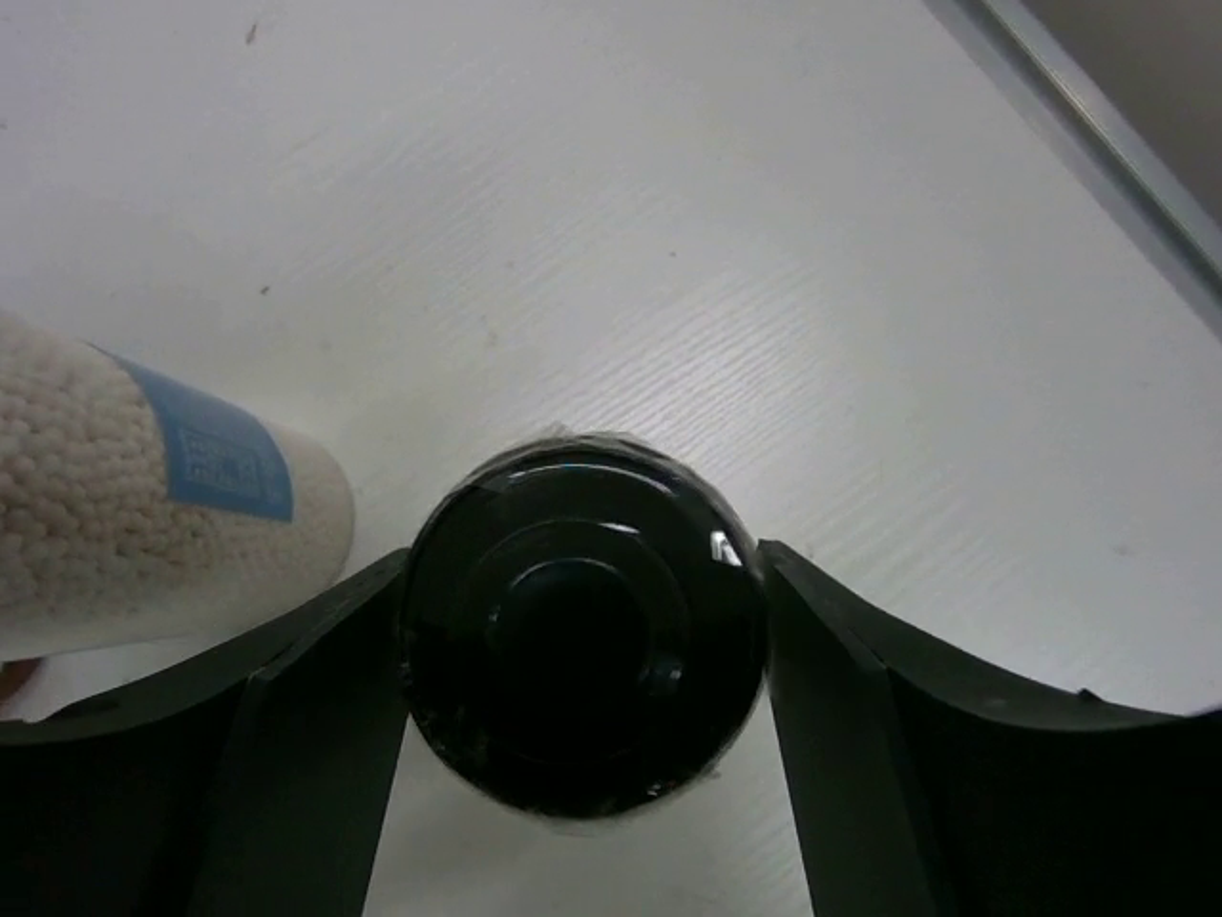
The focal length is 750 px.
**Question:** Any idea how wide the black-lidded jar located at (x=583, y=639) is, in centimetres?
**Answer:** Just about 5.3 centimetres.

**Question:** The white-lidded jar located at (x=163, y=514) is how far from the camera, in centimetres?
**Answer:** 13.1 centimetres from the camera.

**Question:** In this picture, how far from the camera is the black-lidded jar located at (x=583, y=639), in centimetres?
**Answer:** Somewhere near 10.7 centimetres.

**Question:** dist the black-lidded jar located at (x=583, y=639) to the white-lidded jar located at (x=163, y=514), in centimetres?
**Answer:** Roughly 8.0 centimetres in a straight line.

